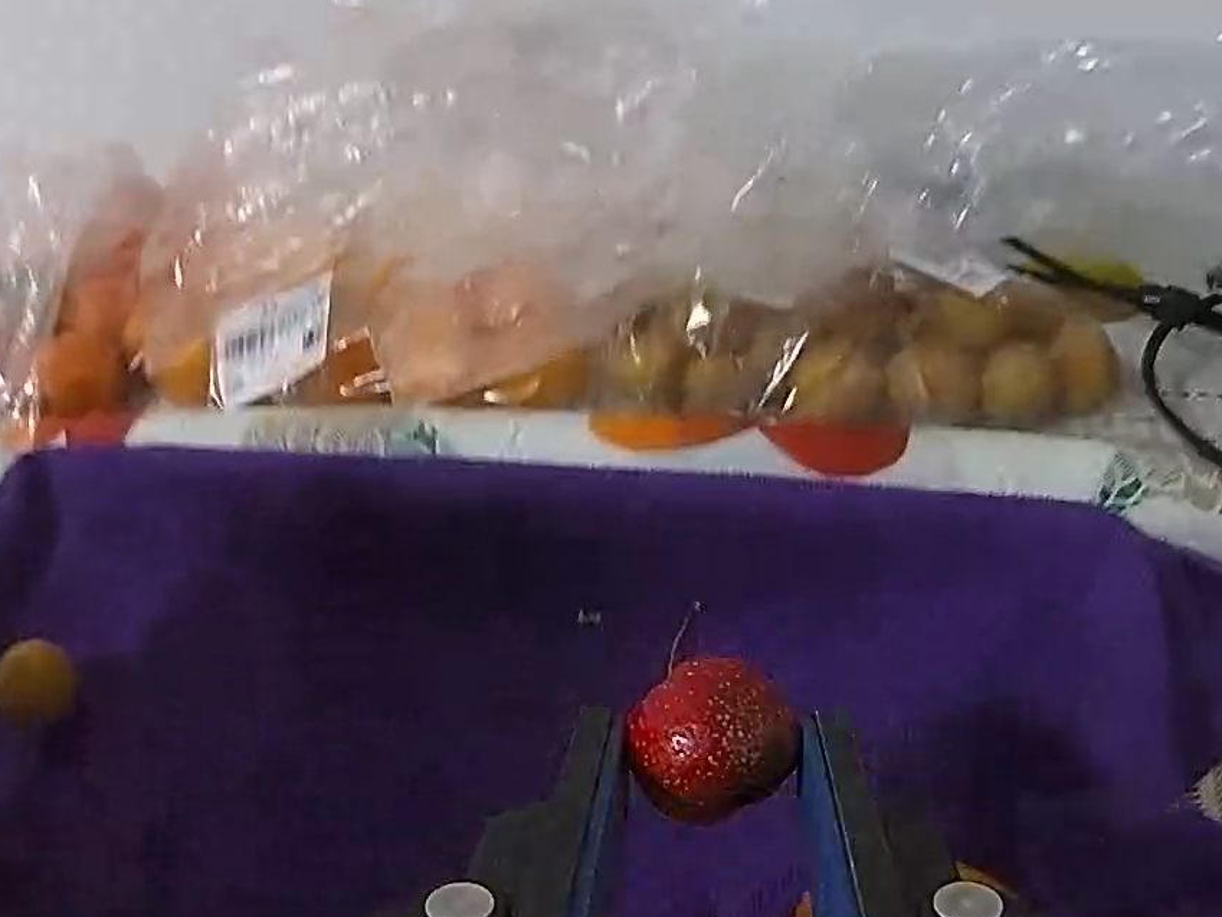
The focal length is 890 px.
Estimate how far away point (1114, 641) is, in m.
0.164
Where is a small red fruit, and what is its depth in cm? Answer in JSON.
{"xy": [714, 736], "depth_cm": 11.2}
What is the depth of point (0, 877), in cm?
16.7
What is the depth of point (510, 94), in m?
0.262
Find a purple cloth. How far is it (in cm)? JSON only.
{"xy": [331, 664], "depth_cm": 21.1}
